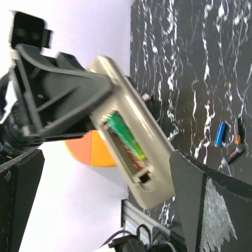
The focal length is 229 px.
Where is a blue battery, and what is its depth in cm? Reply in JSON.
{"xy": [220, 133], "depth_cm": 39.7}
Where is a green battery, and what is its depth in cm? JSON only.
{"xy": [126, 136], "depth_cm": 17.5}
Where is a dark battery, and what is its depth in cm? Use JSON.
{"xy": [233, 155], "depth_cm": 36.7}
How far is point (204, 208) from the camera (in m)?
0.092
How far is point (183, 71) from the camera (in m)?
0.516
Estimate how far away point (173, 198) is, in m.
0.528
